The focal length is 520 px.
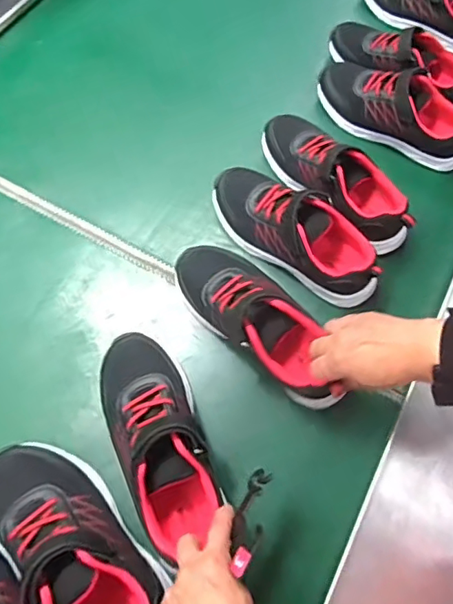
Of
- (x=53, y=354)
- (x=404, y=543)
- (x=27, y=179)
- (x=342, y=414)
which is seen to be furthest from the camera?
(x=27, y=179)

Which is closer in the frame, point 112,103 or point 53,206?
point 53,206

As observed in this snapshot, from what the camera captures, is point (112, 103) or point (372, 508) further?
point (112, 103)

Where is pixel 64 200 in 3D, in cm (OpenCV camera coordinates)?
(-22.0, -14.2, 72.6)

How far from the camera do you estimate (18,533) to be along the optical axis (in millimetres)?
529

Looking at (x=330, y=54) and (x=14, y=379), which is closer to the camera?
(x=14, y=379)

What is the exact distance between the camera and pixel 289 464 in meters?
0.60

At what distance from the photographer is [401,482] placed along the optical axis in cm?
55.0

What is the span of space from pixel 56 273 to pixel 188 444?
30.0cm

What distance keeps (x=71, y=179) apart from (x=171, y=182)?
0.463ft

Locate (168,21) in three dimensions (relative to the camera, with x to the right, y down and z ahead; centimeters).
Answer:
(-10.2, -48.7, 85.8)

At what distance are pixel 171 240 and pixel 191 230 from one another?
0.03 m

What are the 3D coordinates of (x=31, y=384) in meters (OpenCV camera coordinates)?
(-0.228, 0.093, 0.668)

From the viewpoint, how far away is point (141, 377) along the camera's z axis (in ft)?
1.89

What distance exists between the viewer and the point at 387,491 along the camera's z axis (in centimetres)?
54.8

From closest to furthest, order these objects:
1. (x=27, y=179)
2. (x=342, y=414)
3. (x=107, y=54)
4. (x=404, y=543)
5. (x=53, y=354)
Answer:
(x=404, y=543), (x=342, y=414), (x=53, y=354), (x=27, y=179), (x=107, y=54)

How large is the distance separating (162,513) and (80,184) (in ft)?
1.43

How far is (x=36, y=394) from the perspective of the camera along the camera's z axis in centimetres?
66.6

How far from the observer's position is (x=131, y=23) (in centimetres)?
86.0

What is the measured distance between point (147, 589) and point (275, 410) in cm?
20.7

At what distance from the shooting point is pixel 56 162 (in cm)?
76.0

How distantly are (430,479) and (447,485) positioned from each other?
19 mm

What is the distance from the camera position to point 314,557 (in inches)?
22.84
